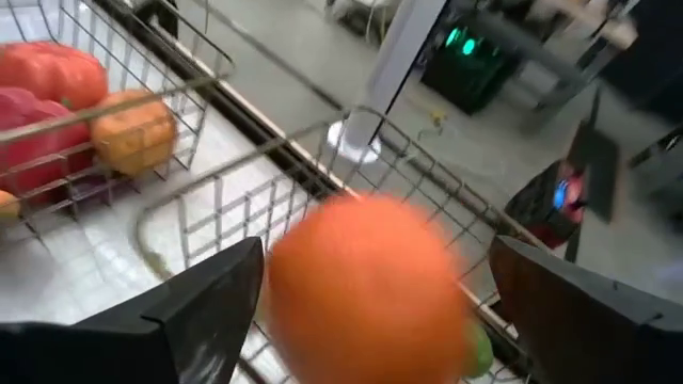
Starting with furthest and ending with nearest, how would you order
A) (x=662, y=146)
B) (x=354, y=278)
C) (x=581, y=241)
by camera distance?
(x=662, y=146), (x=581, y=241), (x=354, y=278)

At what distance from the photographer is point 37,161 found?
25.1 cm

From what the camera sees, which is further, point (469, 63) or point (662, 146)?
point (662, 146)

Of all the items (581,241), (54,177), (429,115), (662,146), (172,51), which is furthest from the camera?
(662,146)

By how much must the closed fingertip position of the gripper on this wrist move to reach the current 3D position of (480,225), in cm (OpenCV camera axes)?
(67.9, 14.3, 164.8)

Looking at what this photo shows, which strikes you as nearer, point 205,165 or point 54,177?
point 54,177

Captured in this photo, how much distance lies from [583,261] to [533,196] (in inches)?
21.43

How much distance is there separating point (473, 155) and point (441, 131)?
247 millimetres

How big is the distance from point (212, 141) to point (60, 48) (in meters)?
0.156

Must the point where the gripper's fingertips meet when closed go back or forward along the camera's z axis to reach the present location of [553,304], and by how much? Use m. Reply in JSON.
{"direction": "back", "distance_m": 0.031}

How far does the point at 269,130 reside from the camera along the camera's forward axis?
425 mm

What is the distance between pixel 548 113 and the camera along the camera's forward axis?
2568mm

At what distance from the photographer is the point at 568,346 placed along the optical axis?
0.075 m

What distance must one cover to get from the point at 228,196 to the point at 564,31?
9.816 feet

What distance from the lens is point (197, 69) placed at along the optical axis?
17.85 inches

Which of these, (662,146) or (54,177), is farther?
(662,146)

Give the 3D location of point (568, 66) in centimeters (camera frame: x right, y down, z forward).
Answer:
(147.3, -84.0, 226.4)

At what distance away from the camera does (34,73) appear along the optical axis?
288 millimetres

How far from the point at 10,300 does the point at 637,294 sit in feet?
1.128

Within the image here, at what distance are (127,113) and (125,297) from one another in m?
0.152

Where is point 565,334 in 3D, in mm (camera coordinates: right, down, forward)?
(48, 31, 75)

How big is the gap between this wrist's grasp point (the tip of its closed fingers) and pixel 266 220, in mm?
262

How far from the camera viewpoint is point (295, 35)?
256.0 cm

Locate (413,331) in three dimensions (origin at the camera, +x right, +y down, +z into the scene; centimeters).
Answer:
(1.8, 3.6, 9.1)

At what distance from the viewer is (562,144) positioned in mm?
2706

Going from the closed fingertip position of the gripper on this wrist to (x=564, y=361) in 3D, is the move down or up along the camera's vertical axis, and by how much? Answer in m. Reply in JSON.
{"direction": "down", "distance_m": 0.019}

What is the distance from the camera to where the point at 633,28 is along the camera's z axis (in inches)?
83.63
